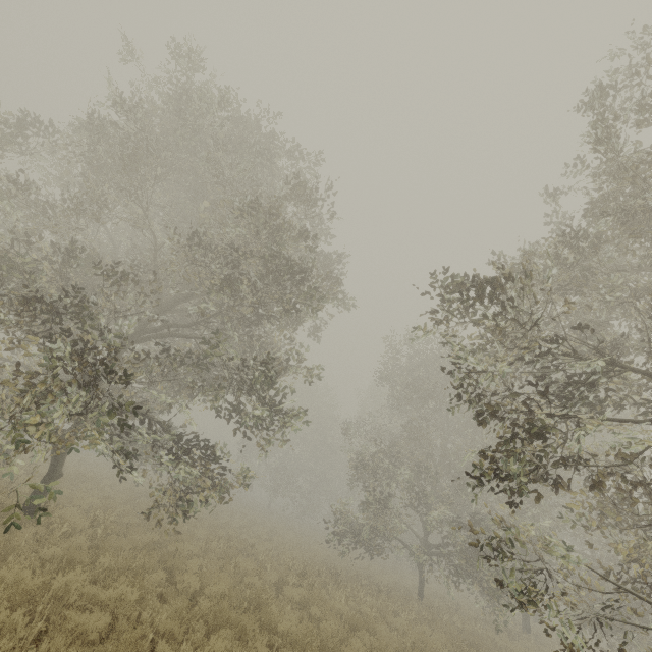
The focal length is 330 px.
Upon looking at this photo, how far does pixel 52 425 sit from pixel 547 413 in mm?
8258

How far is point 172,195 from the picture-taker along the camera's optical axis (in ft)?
42.5

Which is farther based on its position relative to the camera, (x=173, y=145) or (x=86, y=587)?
(x=173, y=145)

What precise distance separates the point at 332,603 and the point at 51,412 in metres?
9.94

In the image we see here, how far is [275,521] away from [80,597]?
86.1 ft

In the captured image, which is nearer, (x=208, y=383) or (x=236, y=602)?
(x=236, y=602)

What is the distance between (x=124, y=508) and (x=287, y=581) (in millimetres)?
7194

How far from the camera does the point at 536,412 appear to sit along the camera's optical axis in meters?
4.74

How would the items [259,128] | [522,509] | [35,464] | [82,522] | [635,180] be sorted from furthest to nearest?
[522,509]
[35,464]
[259,128]
[82,522]
[635,180]

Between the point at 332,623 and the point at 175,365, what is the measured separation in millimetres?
8079

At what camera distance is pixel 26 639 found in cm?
471

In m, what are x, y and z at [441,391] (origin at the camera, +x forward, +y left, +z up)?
(17.48, -6.20, -3.52)

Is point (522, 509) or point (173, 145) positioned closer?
point (173, 145)

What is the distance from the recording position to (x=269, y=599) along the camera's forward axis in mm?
8539

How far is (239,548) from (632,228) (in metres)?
16.4

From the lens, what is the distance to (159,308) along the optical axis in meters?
12.1

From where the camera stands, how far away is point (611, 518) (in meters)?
7.21

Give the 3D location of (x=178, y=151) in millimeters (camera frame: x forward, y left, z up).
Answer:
(12359, 5581, 6624)

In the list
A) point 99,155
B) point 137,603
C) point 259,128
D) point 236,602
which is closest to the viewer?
point 137,603

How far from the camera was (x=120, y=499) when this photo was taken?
48.2 feet

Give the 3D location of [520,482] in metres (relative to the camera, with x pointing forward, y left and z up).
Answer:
(5.05, -3.01, -2.42)

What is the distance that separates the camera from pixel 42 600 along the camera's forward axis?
16.8 feet
